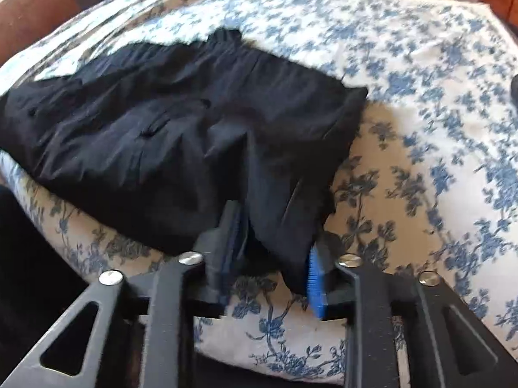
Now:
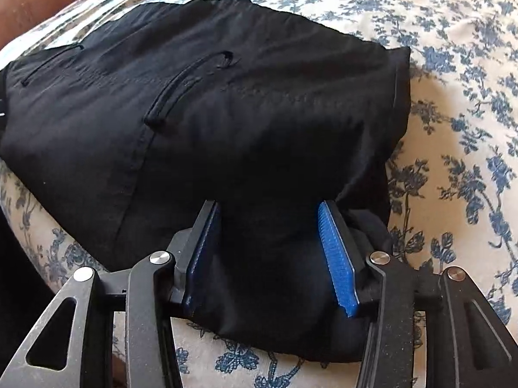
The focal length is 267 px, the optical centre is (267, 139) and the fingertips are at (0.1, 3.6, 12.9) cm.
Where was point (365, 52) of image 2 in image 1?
[327, 92]
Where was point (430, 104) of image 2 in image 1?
[387, 125]
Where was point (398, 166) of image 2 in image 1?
[355, 174]
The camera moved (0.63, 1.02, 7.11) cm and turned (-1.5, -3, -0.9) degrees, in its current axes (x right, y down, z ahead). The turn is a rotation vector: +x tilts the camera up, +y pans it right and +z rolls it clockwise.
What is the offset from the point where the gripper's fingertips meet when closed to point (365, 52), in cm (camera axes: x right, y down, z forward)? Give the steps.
In image 1: (327, 92)
Lens distortion: too large to triangulate
Depth ≈ 22.0 cm
Right of the camera ≈ 8.9 cm
Down from the camera ≈ -7.9 cm
From the fingertips = (right, down, depth) - fingertips = (8.9, -7.9, 22.0) - (0.1, 3.6, 12.9) = (8.8, -11.5, 9.1) cm
Would closing now pinch that exact spot? no
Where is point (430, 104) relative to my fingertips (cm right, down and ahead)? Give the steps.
In image 1: (387, 125)
Lens distortion: too large to triangulate
Depth ≈ 21.1 cm
Right of the camera ≈ 15.0 cm
Down from the camera ≈ -3.2 cm
From the fingertips = (right, down, depth) - fingertips = (15.0, -3.2, 21.1) - (0.1, 3.6, 12.9) = (14.9, -6.8, 8.2) cm
Would closing now pinch that exact spot? no
